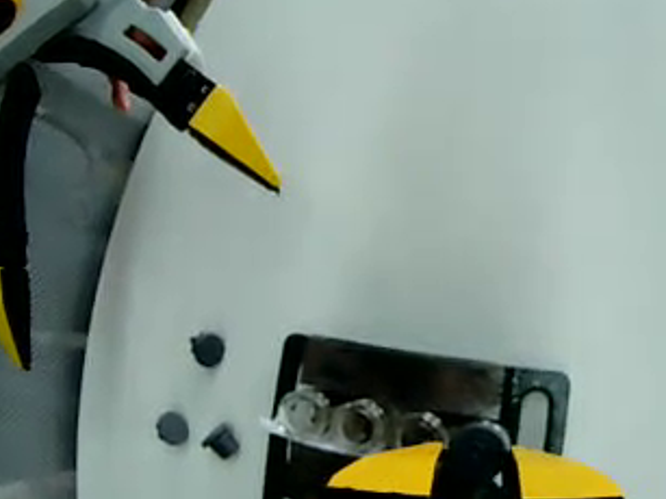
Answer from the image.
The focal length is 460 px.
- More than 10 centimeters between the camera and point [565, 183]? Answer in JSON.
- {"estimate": true}
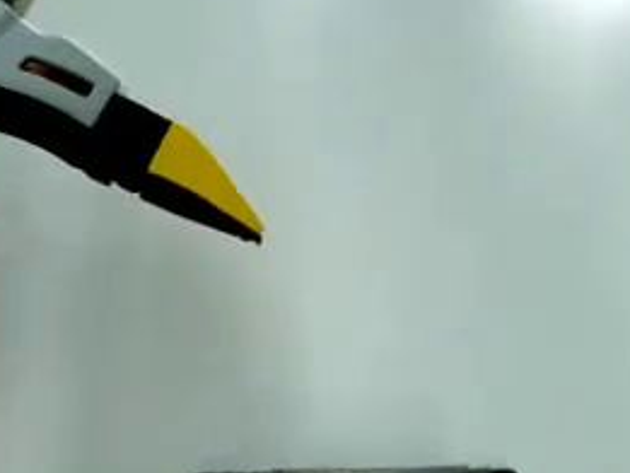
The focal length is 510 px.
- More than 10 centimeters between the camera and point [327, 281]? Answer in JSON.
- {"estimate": true}
